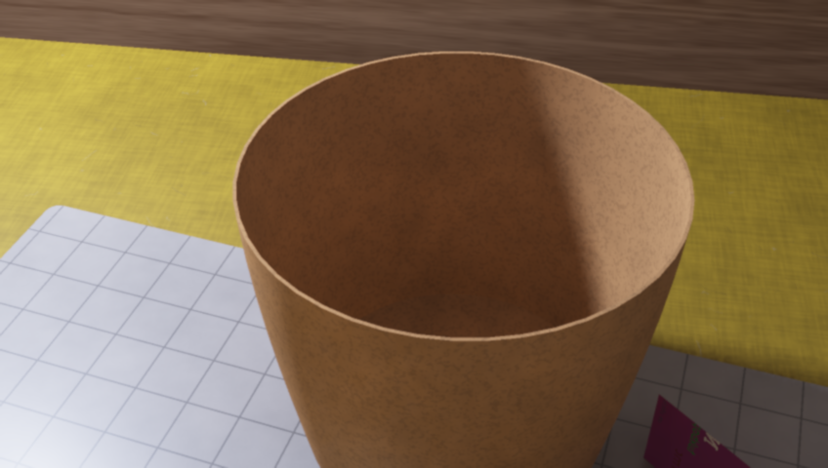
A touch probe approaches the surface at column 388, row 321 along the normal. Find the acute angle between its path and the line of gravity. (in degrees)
0
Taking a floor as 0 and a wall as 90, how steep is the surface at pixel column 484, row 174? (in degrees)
83
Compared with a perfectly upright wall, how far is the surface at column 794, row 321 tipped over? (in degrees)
90
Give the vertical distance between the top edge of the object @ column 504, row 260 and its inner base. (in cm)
18.7
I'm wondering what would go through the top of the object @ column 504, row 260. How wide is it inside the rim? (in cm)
23.5
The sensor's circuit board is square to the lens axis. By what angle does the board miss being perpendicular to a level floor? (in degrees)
42
